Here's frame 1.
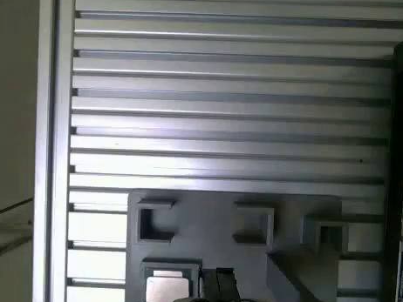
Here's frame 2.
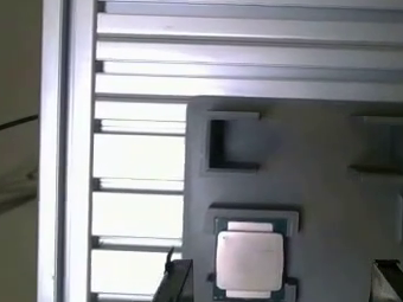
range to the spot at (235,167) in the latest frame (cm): 29
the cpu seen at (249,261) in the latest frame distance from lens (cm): 30
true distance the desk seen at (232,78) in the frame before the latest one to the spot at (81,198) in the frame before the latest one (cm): 20
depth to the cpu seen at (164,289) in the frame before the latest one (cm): 33
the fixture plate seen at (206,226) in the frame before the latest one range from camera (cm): 35
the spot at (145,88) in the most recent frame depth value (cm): 32
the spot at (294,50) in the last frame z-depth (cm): 30
